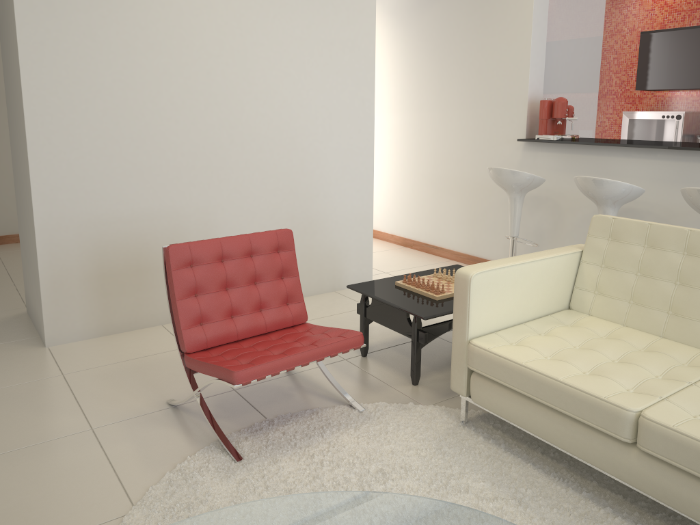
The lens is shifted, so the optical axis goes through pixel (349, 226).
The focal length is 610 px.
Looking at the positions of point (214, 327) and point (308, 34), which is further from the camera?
point (308, 34)

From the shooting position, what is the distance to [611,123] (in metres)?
7.76

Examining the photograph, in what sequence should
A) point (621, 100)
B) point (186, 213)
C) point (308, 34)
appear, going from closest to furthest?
1. point (186, 213)
2. point (308, 34)
3. point (621, 100)

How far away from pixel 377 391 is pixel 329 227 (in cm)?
185

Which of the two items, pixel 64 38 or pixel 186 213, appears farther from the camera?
pixel 186 213

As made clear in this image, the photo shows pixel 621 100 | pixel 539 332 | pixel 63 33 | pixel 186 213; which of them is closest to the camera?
pixel 539 332

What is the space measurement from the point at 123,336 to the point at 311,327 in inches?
58.0

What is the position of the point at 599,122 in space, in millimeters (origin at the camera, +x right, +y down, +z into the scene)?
(3252, -1358, 7897)

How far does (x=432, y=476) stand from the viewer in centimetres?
239

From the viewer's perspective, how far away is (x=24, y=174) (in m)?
3.68

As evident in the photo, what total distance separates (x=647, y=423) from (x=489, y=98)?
3802 millimetres

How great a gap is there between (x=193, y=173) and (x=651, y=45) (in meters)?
5.56

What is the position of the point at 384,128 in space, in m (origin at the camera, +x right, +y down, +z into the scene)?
(0.38, -1.07, 6.61)

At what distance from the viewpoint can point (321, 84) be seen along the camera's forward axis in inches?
178

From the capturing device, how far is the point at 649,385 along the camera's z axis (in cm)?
224

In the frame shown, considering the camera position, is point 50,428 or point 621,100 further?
point 621,100

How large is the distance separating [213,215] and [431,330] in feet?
5.88

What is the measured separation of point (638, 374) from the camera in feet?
7.59

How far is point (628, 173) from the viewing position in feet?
14.3

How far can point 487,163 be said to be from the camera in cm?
544

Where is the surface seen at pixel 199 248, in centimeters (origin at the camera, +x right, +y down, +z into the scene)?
(-71, 10, 286)

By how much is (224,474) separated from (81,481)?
21.8 inches

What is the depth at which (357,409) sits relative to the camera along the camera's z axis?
291cm
